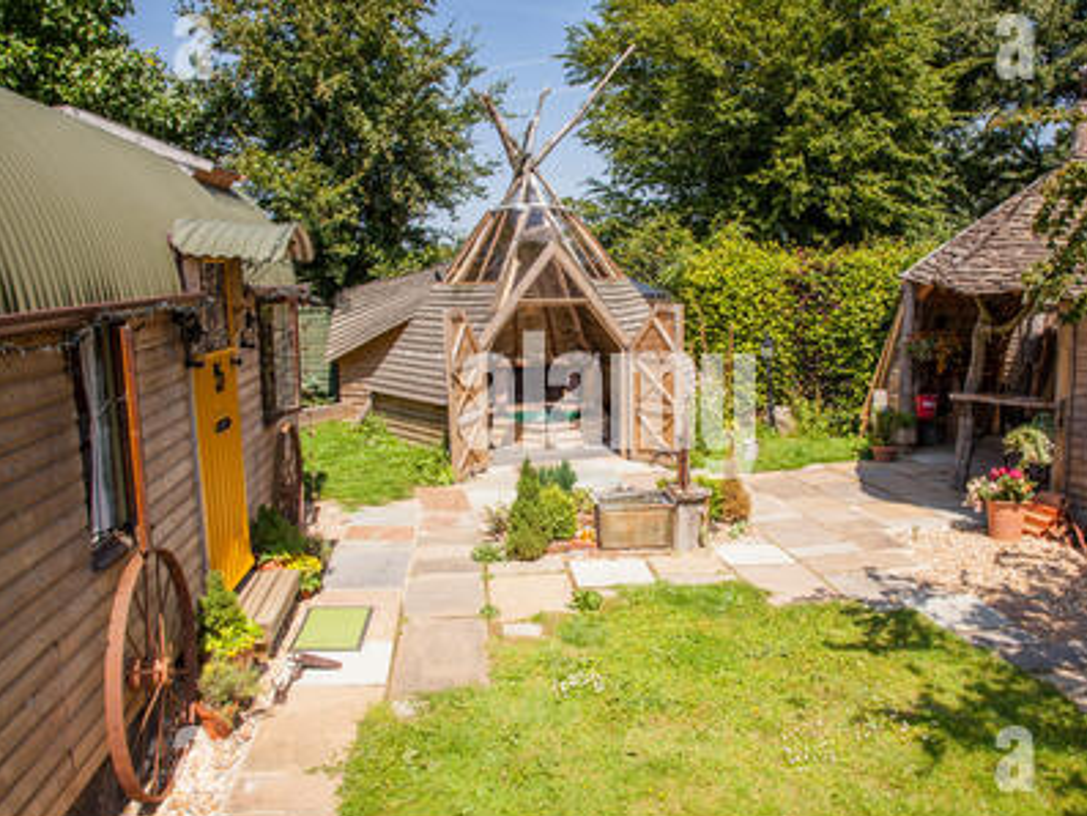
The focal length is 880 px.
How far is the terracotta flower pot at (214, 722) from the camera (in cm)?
643.4
